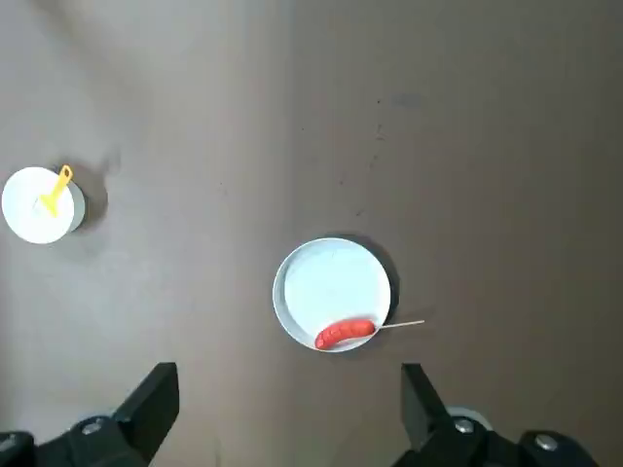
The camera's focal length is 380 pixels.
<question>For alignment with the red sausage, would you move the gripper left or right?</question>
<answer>right</answer>
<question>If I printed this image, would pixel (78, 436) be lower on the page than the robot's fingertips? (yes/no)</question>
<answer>yes</answer>
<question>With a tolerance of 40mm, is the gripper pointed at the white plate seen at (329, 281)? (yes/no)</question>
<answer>no</answer>
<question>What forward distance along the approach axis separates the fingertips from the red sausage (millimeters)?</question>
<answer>419</answer>
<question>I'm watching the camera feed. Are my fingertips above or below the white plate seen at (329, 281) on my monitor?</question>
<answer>below</answer>
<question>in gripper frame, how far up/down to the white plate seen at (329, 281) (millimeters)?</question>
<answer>71 down</answer>
